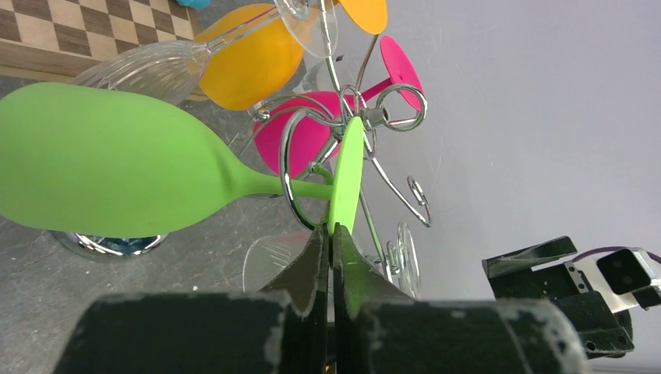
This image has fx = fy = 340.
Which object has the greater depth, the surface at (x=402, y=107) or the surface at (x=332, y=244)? the surface at (x=402, y=107)
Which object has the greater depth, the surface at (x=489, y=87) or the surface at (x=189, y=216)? the surface at (x=489, y=87)
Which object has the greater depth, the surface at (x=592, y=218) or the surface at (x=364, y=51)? the surface at (x=364, y=51)
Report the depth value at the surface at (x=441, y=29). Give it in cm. 73.9 cm
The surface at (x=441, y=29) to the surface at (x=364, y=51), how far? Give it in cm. 18.3 cm
